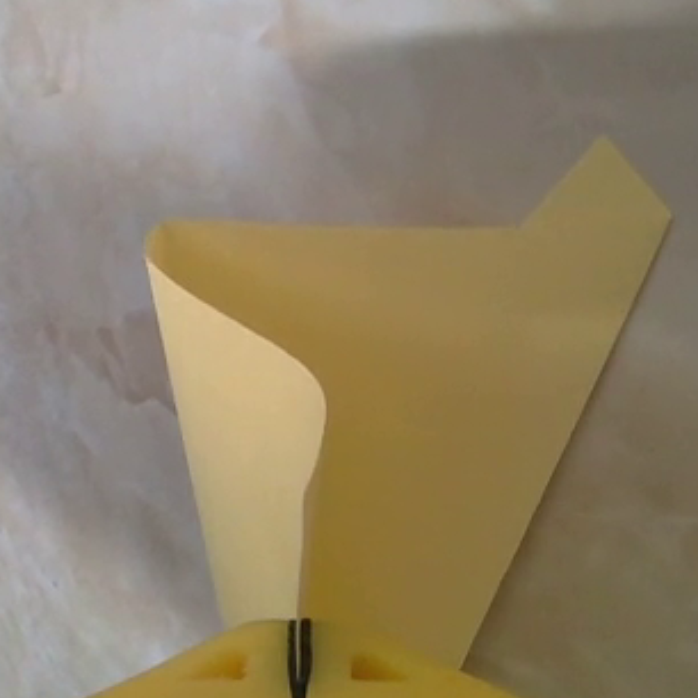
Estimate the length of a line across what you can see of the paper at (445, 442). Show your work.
Real size: about 7.1 cm
Endpoints: (406, 230), (479, 624)
Size in the image = sqrt((479 - 406)^2 + (624 - 230)^2) = 401 px
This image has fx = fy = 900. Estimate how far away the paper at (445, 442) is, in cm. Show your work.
Depth = focal length * real size / size in the image = 900 * 7.1 / 401 = 15.9 cm
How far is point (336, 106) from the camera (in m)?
0.161
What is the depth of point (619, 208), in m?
0.123
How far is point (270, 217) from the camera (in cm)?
18.2
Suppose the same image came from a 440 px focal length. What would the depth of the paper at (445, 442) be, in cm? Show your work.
Depth = focal length * real size / size in the image = 440 * 7.1 / 401 = 7.8 cm
